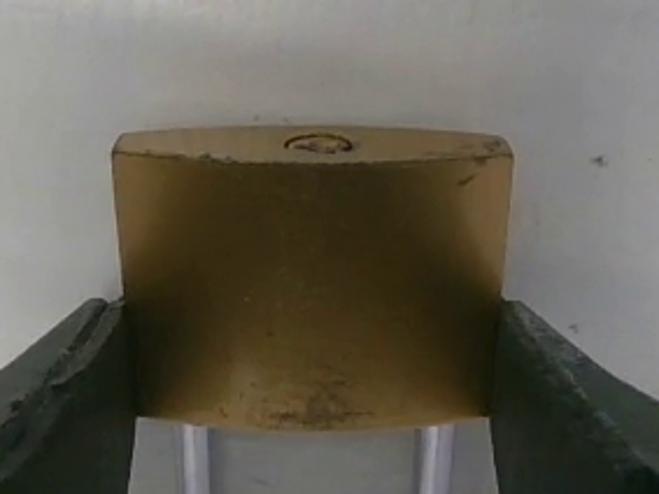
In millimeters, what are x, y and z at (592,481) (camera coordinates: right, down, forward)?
(25, 22, 88)

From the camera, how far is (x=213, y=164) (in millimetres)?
125

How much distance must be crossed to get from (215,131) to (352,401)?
45 mm

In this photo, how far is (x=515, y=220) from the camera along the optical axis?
14.7 cm

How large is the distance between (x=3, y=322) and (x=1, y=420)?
63 mm

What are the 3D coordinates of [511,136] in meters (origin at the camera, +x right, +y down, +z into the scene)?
(0.028, -0.017, 0.141)

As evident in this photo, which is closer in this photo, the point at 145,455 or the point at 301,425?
the point at 301,425

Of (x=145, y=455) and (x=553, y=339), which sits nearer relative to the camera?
(x=553, y=339)

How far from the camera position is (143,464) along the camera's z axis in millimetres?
163

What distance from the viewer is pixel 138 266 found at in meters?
0.13

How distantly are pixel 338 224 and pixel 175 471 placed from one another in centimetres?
6.4

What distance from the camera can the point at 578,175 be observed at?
0.471ft

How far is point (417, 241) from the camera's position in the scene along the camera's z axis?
129 mm

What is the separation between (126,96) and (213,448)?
0.06 metres

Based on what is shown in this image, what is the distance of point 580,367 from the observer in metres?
0.11

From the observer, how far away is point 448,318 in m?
0.14

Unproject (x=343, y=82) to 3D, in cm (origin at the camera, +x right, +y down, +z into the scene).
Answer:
(0.2, -2.5, 13.7)

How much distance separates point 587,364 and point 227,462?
7.5cm

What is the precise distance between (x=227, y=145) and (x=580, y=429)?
0.06m

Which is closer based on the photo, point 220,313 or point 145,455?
point 220,313

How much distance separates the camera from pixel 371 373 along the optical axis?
0.441 ft
